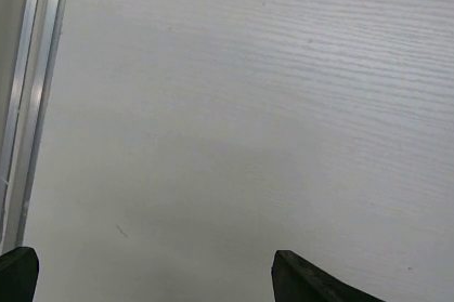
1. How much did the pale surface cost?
Can't tell from the photo.
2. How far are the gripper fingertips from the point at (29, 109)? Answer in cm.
Straight-line range from the fingertips to the point at (29, 109): 26.5 cm.
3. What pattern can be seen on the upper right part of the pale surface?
It has fine, wavy lines that look like wood grain.
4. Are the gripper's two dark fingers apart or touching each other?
The two dark fingers are apart, with a gap between them.
